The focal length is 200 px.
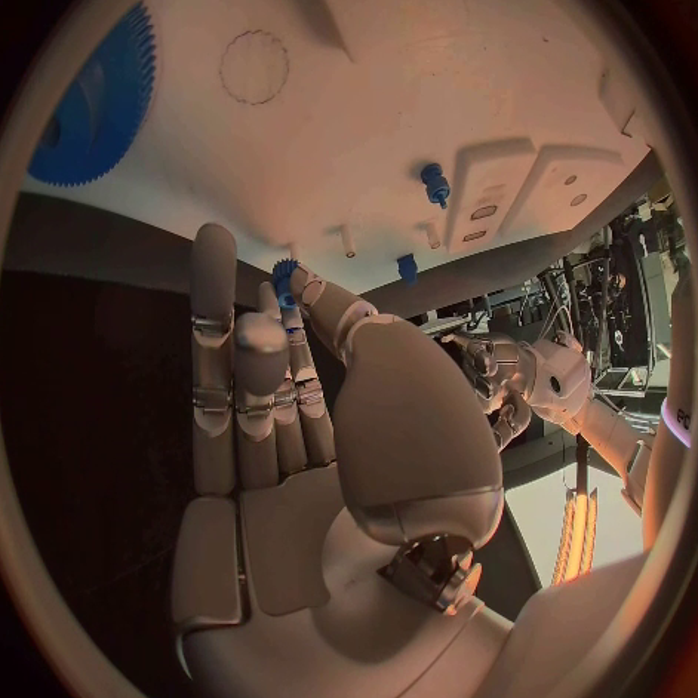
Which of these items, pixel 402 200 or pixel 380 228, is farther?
pixel 380 228

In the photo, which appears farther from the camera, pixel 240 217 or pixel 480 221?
pixel 480 221

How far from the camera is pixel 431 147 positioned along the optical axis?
79 mm

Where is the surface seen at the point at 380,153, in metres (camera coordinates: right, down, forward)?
(0.016, -0.077, 0.080)

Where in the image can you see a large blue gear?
[97,98]

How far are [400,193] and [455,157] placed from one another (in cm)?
3.9

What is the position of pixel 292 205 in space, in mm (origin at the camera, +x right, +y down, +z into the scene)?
(-32, -66, 100)

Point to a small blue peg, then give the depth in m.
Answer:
(436, 181), 0.092 m

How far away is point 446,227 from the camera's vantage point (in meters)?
0.155

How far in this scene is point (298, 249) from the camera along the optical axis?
0.140 metres

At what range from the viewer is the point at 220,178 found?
0.067m

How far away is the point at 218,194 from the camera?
74mm

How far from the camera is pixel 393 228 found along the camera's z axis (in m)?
0.148

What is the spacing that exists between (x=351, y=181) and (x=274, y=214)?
47 millimetres

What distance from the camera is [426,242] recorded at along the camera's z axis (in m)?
0.177

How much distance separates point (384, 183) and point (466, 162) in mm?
49

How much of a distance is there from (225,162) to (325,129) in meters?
0.044

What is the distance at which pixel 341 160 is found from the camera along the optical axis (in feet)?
0.266

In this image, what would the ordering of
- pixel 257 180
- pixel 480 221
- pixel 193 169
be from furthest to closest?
pixel 480 221, pixel 257 180, pixel 193 169
